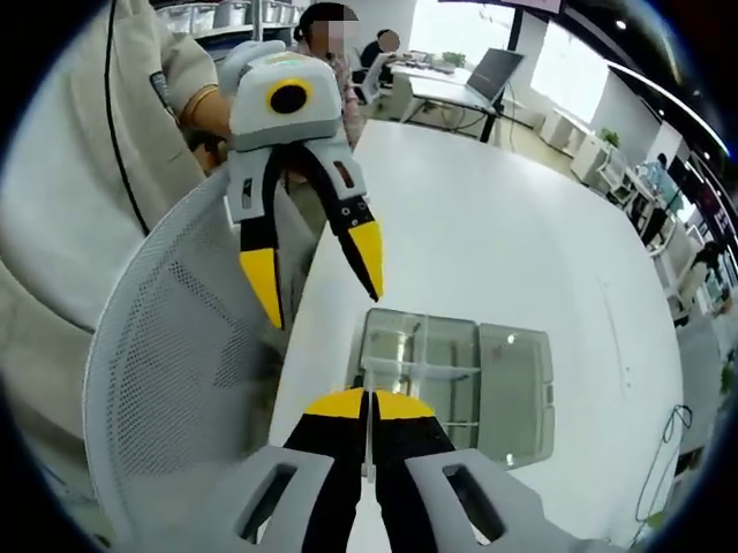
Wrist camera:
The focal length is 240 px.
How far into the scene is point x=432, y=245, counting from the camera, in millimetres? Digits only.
344
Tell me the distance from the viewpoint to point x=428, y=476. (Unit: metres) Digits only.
0.05
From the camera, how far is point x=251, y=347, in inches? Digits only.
10
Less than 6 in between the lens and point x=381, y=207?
no
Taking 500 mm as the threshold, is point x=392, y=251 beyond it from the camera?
no
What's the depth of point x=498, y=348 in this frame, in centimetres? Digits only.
24
